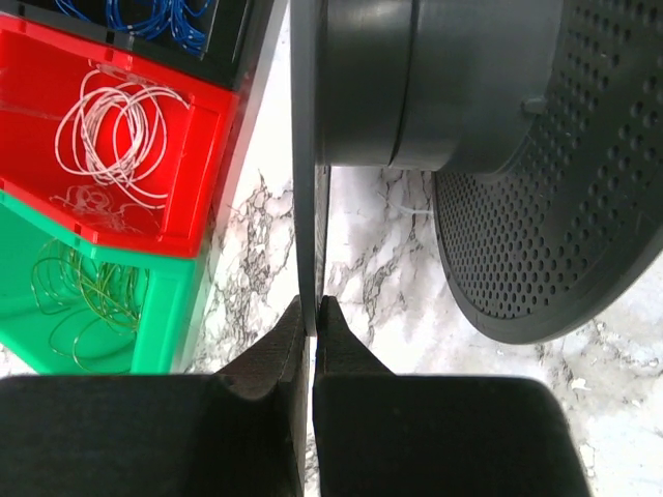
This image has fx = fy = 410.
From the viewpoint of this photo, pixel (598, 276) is 9 cm away.
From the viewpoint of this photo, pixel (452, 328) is 25 cm away.
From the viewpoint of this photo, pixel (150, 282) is 29 cm away.
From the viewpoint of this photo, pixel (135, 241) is 27 cm away.
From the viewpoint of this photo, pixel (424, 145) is 13 cm away.
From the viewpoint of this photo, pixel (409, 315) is 26 cm away.
